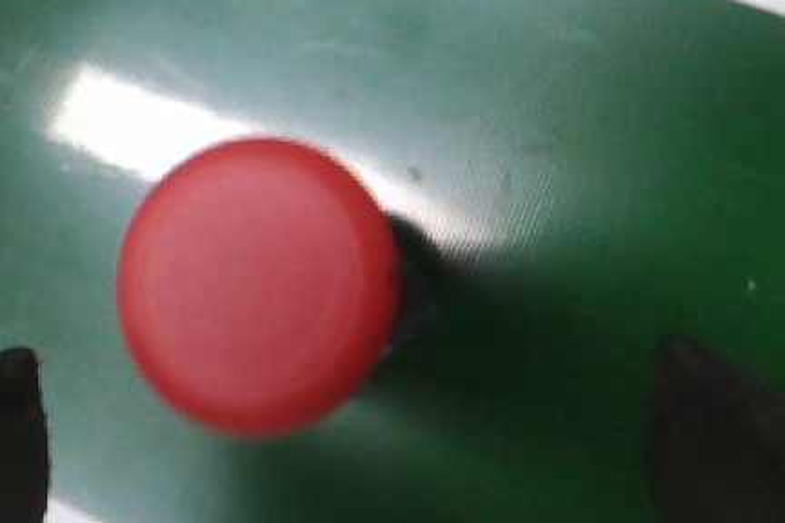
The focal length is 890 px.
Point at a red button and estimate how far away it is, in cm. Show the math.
Location: (262, 271)
Edge pixels: (258, 140), (258, 433)
Apparent span = 433 - 140 = 293 px
Physical span ≈ 3.7 cm
Distance from the camera = focal length * physical span / apparent span = 890 * 3.7 / 293 = 11.2 cm
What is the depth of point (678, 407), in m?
0.106
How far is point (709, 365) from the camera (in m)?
0.104
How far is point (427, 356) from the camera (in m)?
0.185
